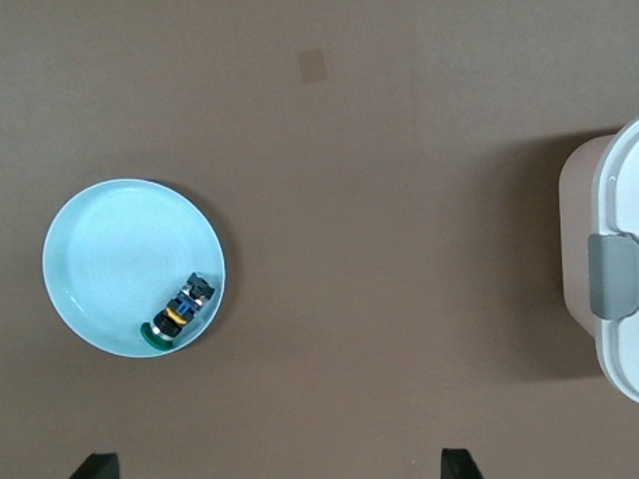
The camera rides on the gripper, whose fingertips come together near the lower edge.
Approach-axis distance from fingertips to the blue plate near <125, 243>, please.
approximately 15.8 inches
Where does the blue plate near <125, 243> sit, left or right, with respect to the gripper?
left
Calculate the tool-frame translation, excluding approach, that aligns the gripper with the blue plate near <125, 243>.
left: 7.5 inches, then up: 1.6 inches
